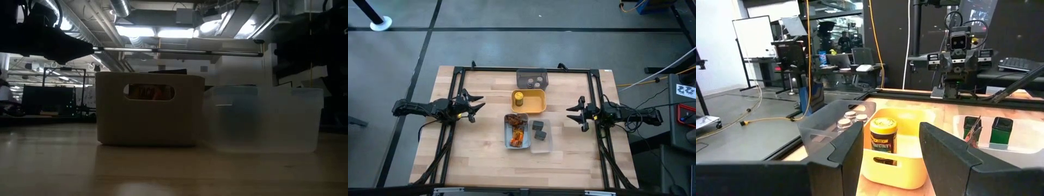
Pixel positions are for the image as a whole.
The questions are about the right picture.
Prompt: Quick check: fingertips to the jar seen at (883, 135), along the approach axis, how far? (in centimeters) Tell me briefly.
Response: Estimated 16.5 centimetres.

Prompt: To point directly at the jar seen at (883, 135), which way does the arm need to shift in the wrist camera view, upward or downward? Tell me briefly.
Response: Go down.

